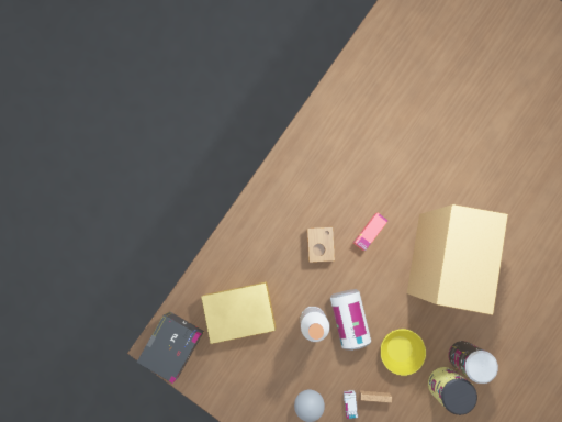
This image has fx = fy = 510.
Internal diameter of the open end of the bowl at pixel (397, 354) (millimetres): 96 mm
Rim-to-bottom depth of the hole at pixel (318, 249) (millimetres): 24 mm
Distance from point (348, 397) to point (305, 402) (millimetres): 103 mm
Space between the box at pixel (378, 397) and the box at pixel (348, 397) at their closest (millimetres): 11 mm
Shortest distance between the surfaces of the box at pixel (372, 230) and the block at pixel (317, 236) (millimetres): 47 mm
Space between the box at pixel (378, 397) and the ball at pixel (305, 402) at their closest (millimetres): 82 mm
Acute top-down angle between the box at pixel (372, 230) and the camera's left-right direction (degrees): 52 deg
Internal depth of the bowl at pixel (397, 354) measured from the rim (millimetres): 37 mm
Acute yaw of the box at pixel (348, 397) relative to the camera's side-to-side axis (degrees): 85 deg
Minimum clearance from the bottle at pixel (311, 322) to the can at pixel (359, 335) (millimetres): 20 mm
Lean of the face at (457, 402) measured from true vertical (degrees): 90 deg
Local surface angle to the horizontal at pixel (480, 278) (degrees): 0 deg
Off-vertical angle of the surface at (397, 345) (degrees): 90 deg
